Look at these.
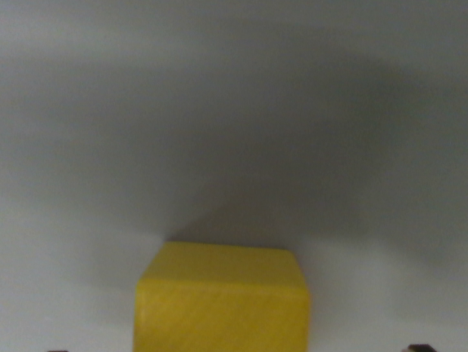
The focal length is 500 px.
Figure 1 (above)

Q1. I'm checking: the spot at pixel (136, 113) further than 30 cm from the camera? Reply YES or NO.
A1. NO

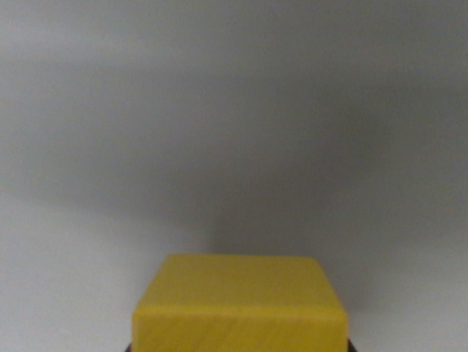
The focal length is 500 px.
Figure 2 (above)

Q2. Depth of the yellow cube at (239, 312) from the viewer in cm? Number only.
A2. 10

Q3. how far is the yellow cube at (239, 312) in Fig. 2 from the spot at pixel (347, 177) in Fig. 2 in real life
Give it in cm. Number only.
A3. 7

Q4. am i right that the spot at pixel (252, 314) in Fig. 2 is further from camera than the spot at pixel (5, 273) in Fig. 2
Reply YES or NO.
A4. NO

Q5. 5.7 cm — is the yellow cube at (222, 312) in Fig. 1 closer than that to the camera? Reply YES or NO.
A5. NO

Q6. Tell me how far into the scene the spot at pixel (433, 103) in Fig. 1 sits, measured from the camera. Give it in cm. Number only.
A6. 16

